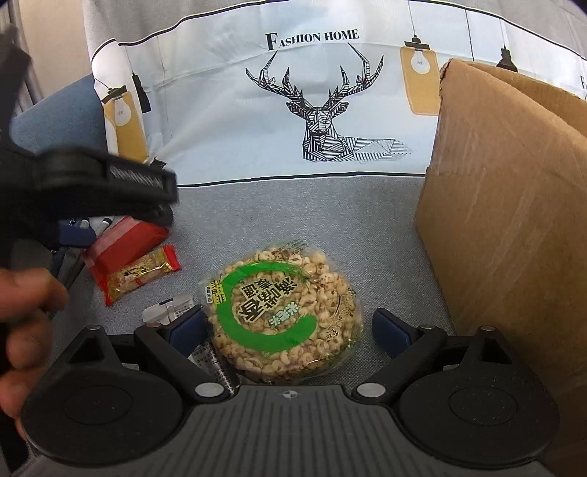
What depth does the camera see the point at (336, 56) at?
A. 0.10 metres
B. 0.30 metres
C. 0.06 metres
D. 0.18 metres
B
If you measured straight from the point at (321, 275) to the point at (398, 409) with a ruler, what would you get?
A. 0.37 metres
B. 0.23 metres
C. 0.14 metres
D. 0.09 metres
D
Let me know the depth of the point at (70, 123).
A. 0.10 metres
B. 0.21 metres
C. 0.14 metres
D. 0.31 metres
B
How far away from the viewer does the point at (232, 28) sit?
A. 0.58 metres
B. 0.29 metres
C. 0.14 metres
B
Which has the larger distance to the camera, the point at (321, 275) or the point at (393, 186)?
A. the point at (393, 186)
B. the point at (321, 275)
A
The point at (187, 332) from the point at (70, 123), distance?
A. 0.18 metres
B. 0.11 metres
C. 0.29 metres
C
